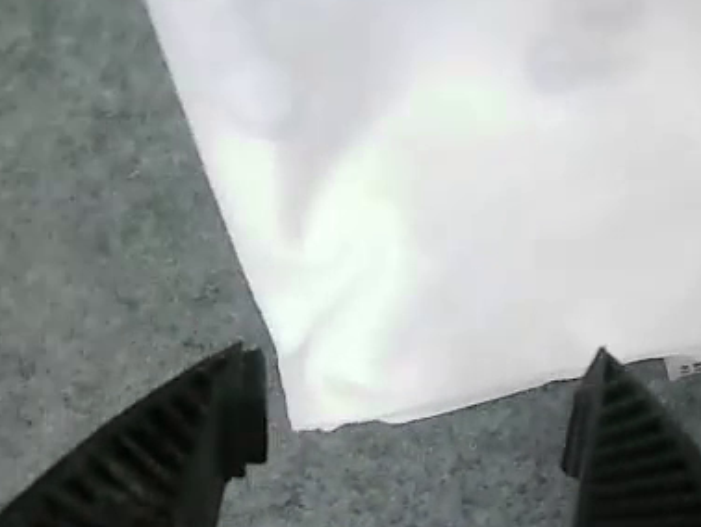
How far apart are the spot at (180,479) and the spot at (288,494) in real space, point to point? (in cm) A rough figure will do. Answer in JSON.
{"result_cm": 14}
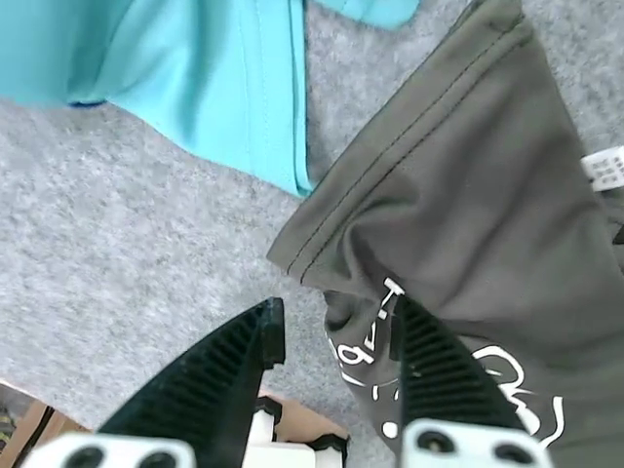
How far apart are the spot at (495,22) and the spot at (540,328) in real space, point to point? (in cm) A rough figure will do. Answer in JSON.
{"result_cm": 13}
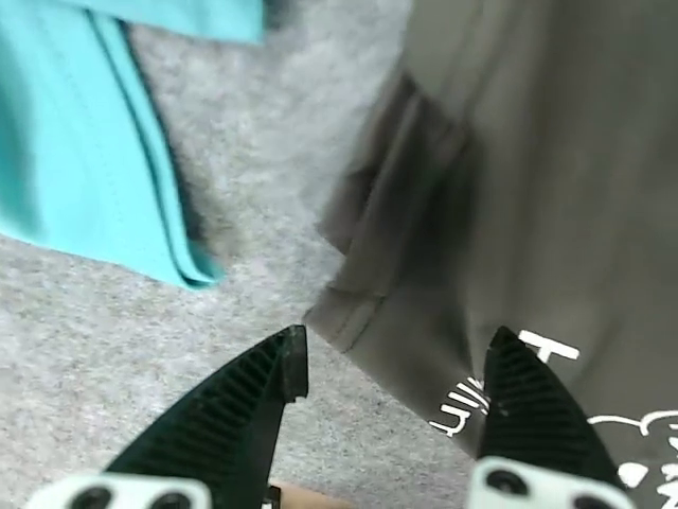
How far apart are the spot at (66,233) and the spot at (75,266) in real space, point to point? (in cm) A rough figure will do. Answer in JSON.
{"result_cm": 2}
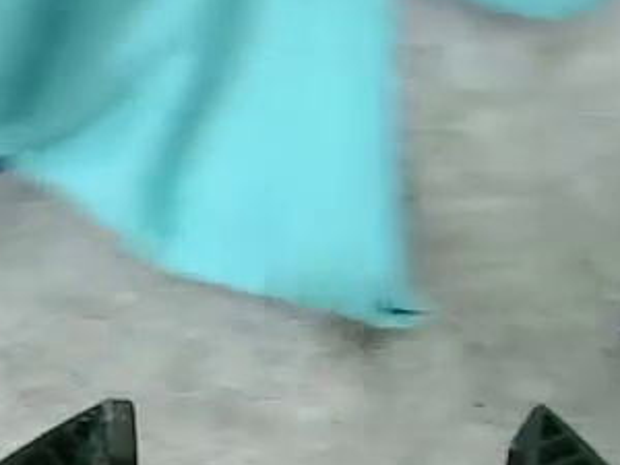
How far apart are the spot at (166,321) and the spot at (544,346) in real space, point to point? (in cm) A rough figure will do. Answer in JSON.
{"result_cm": 8}
